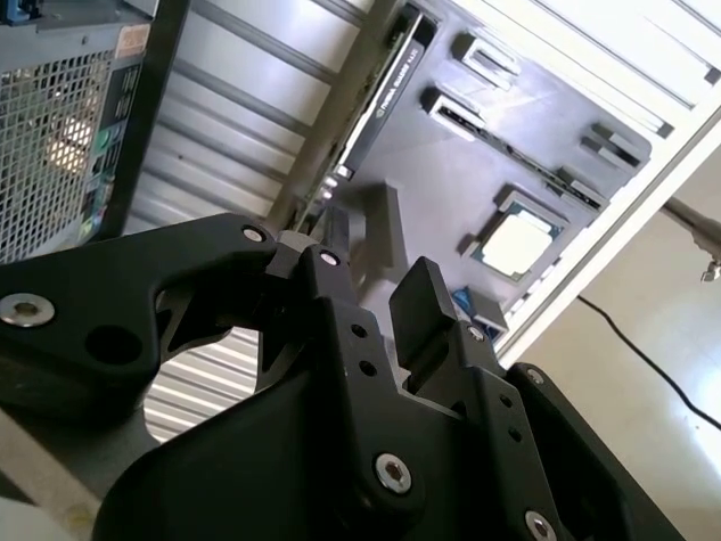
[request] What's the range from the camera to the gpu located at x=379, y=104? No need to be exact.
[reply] It's roughly 23 cm from the lens.
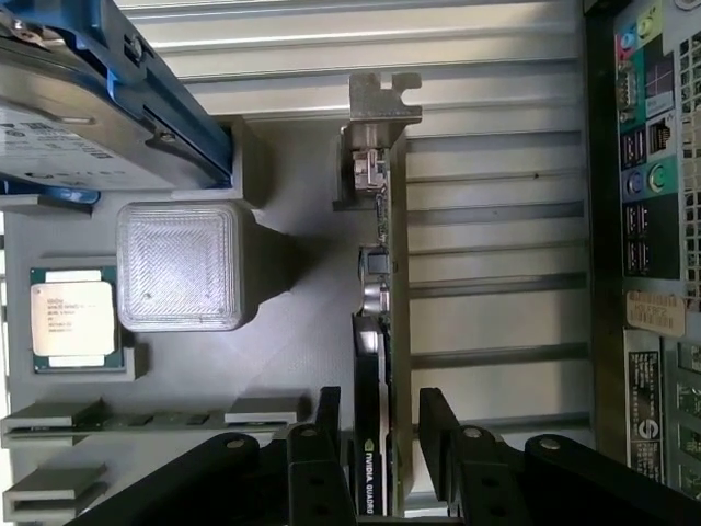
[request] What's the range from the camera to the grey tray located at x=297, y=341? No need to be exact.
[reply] It's roughly 23 cm from the lens.
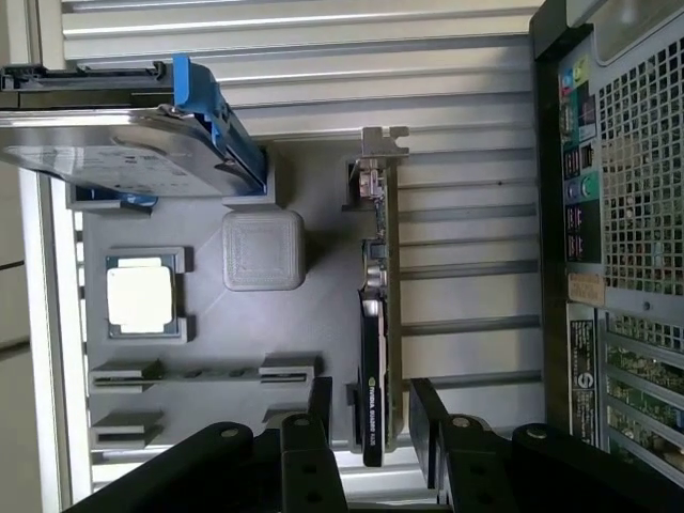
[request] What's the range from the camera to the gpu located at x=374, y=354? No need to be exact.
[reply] It's roughly 22 cm from the lens.
